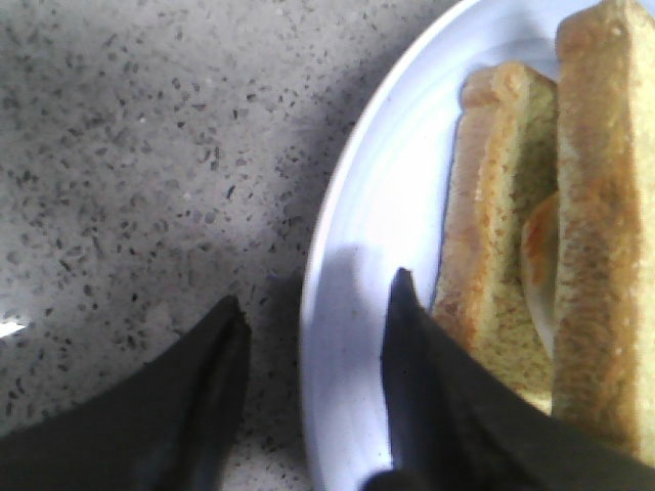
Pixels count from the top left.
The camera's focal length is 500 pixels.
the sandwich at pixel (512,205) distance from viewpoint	14.7cm
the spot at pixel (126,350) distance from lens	12.6cm
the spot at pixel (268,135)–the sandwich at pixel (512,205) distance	7.3cm
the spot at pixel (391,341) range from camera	11.7cm
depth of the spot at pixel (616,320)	10.9cm
